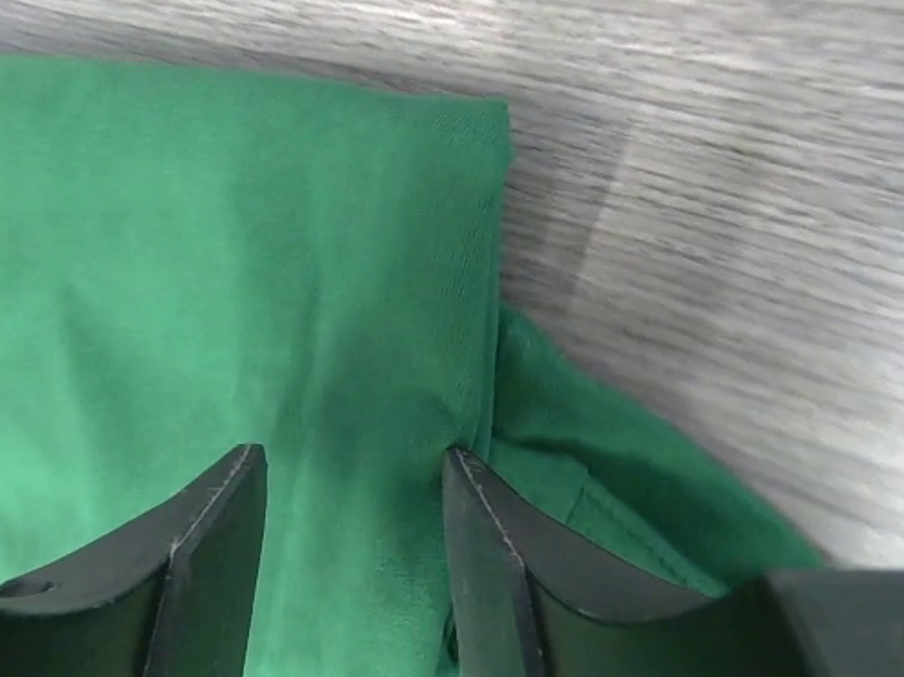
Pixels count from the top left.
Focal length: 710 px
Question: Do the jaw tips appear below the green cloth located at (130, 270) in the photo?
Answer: Yes.

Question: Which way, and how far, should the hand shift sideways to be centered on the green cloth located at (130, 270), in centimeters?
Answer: 5.5 cm to the left to line up with the green cloth located at (130, 270).

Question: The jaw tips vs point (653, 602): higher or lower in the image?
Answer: The jaw tips are higher in the image.

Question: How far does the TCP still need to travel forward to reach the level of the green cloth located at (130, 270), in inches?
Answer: 2.0 in more.

